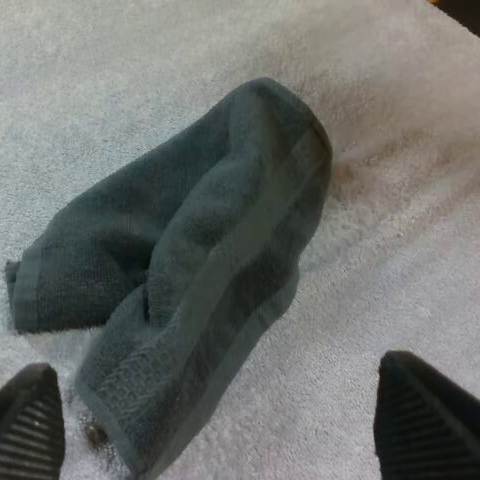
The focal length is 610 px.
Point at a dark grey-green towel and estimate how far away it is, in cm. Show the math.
Location: (156, 242)
Edges: (122, 168), (258, 338)
Span in pixels = sqrt((258 - 122)^2 + (338 - 168)^2) = 218 px
Real span: about 15.7 cm
Depth = focal length * real span / span in pixels = 610 * 15.7 / 218 = 43.9 cm
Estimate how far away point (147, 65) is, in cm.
53.1
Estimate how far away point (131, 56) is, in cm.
53.5
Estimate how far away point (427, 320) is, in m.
0.42
